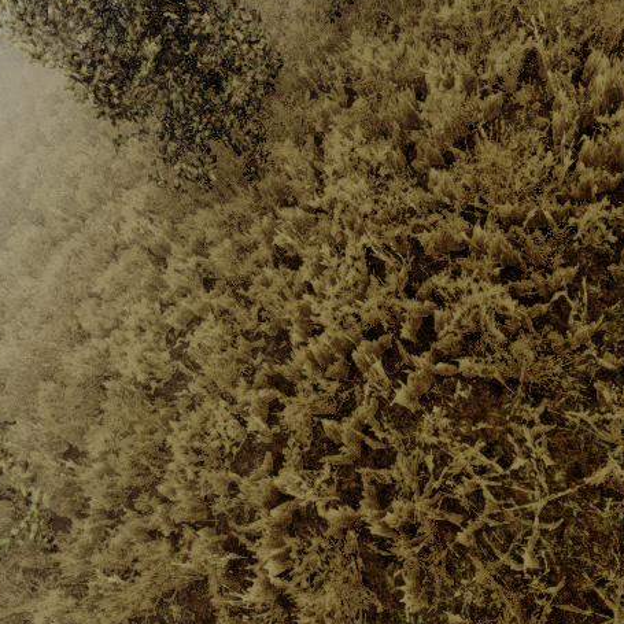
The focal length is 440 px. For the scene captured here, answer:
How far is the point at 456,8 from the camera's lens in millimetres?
4330

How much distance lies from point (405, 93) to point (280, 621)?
4.76 metres

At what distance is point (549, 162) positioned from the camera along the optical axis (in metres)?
3.51

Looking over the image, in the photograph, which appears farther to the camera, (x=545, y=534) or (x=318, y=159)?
(x=318, y=159)

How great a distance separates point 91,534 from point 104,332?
2388 mm

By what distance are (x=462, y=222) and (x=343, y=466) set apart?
7.05ft

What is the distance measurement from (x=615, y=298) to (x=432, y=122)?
2149 millimetres

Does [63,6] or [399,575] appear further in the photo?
[63,6]

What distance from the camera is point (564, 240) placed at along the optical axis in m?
3.61

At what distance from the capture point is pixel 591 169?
340 cm

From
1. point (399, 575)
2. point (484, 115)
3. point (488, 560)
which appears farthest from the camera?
point (484, 115)

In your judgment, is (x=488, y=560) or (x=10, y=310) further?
(x=10, y=310)

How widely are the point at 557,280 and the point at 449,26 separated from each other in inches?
129

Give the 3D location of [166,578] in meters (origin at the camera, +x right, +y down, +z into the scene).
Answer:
(-1.18, 2.15, 3.39)

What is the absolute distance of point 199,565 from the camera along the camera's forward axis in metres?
3.50

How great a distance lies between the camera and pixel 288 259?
15.7ft

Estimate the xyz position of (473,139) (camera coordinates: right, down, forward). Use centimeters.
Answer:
(150, -163, 439)

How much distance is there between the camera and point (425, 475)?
3179 mm

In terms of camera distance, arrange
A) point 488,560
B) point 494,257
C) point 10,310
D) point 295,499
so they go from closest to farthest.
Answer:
point 488,560
point 295,499
point 494,257
point 10,310

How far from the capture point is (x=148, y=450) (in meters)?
4.01

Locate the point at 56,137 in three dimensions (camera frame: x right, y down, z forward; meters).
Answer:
(-5.32, -3.62, 8.64)

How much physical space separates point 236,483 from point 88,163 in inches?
237

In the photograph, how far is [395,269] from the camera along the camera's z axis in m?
4.02
